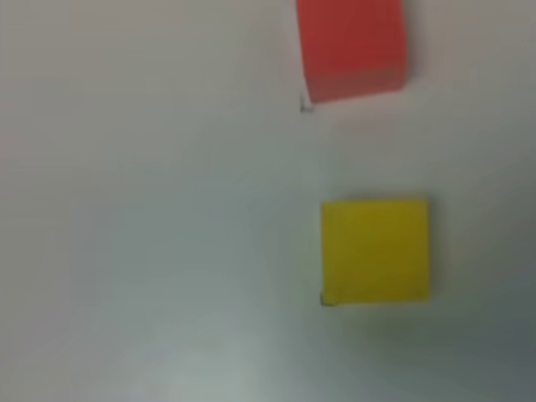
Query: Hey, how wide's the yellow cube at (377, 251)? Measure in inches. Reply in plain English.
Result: Somewhere near 1.6 inches.
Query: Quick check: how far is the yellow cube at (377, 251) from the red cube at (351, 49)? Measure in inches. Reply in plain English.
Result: Around 3.0 inches, point to point.
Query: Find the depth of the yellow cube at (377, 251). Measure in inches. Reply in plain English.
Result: Looks like 10.8 inches.
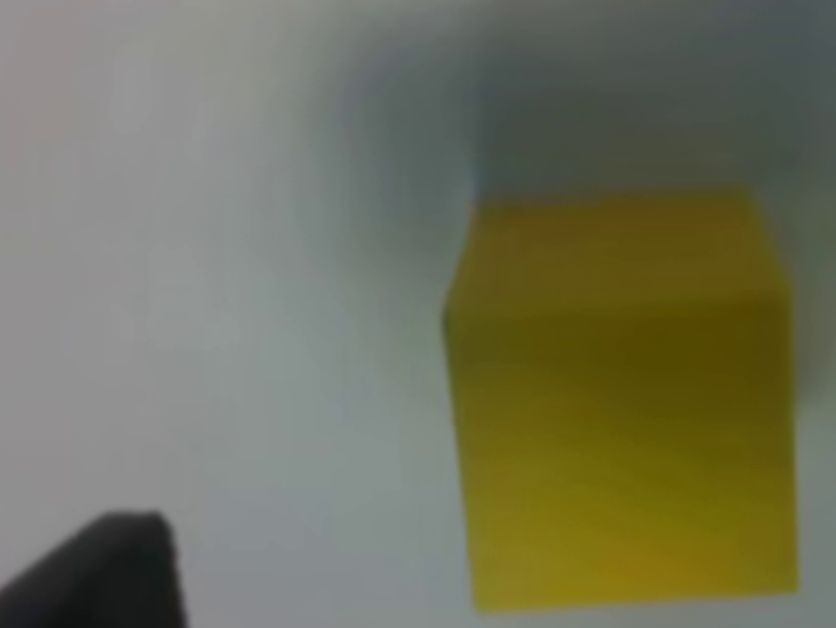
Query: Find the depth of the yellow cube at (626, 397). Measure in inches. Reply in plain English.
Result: Looks like 5.9 inches.
